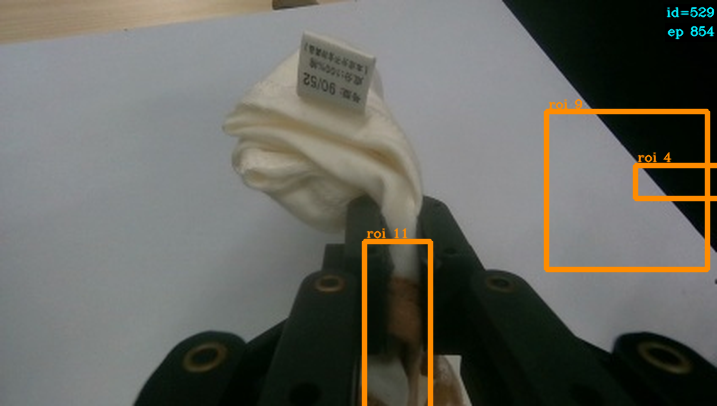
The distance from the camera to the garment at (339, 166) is 94 mm.
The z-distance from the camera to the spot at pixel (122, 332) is 181 mm.
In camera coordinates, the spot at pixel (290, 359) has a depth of 52 mm.
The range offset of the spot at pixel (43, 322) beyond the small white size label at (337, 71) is 76 mm.
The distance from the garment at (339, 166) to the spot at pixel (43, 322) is 177 mm.
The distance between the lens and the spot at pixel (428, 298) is 78 mm.
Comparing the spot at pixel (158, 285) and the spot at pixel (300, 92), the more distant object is the spot at pixel (158, 285).
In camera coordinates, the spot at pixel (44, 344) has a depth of 170 mm.
